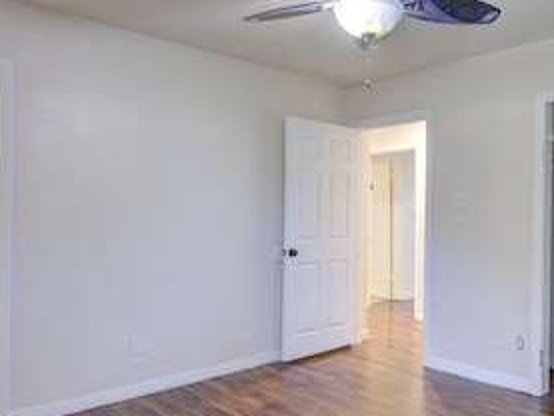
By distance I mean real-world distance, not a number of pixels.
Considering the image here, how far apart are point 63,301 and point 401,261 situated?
17.4 feet

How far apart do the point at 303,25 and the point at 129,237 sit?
184cm

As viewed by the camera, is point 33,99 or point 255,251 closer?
point 33,99

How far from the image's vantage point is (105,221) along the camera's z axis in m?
3.73

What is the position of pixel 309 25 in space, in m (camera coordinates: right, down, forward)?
(0.23, -1.17, 3.45)

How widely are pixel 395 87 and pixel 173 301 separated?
257 centimetres

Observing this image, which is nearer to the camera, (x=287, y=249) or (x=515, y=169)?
(x=515, y=169)

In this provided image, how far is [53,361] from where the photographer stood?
3.52 m

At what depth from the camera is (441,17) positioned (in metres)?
2.32

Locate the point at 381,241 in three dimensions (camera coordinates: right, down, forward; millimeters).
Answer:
(1610, 502, 7943)

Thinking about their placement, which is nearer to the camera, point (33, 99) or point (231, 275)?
point (33, 99)

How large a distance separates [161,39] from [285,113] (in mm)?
1216

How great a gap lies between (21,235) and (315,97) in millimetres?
2670

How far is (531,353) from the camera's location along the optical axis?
3595 mm

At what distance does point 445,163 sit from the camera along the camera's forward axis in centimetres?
420

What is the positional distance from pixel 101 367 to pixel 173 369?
20.7 inches

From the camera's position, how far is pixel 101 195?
12.2ft

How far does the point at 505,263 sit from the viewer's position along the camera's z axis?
3782 mm

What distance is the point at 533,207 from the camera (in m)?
3.61

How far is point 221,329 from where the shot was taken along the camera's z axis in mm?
4286

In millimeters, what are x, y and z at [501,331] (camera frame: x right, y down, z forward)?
(1682, 918, 3799)
